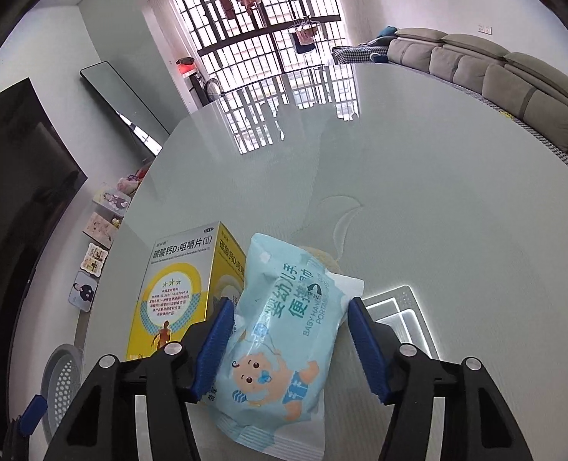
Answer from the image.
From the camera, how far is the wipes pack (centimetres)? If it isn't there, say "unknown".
9.7
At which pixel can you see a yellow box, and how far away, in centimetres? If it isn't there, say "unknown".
(181, 290), 13.3 cm
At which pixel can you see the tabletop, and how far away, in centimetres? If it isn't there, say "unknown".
(423, 187), 22.8 cm
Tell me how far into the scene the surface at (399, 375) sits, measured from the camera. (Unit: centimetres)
6.1
